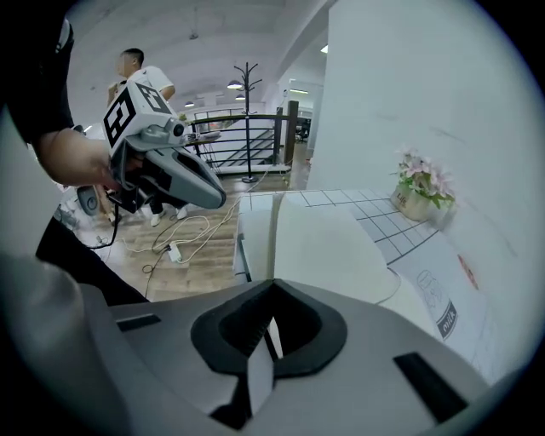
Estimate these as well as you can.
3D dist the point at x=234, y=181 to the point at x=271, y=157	0.96m
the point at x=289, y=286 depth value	0.09m
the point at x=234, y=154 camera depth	2.19m
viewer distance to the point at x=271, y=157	2.46m
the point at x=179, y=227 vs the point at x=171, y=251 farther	The point at x=179, y=227
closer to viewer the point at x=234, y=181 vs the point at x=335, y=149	The point at x=335, y=149
